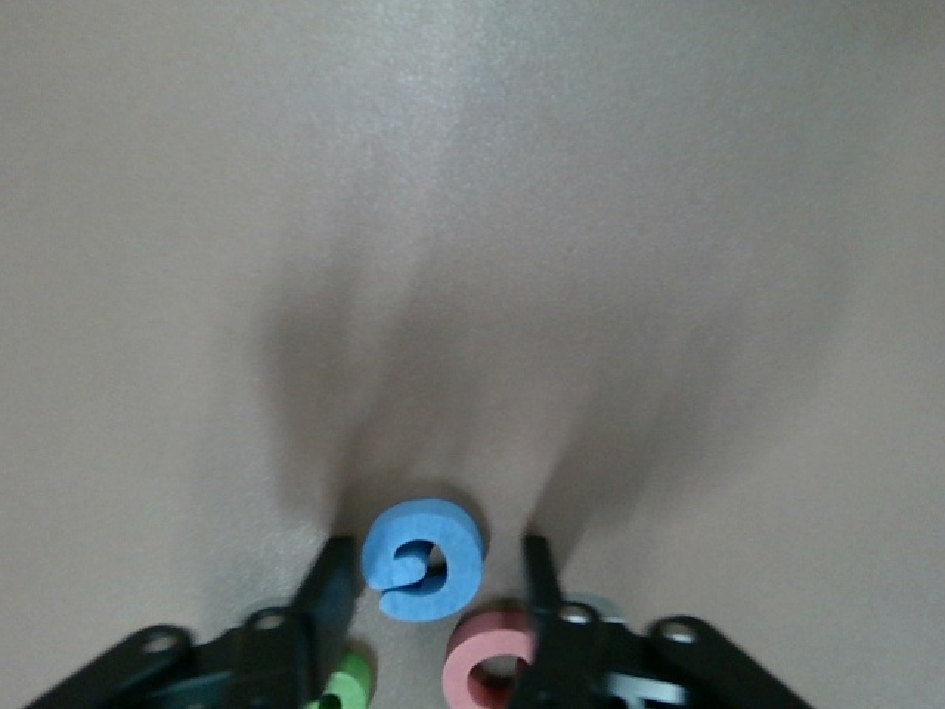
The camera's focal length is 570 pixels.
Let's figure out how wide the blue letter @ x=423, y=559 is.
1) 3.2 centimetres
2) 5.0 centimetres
1
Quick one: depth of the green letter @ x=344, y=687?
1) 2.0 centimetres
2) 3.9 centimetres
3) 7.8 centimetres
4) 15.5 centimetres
4
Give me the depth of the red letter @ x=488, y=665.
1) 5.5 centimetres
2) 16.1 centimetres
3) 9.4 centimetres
2
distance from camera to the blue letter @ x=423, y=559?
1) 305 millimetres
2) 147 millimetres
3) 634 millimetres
2
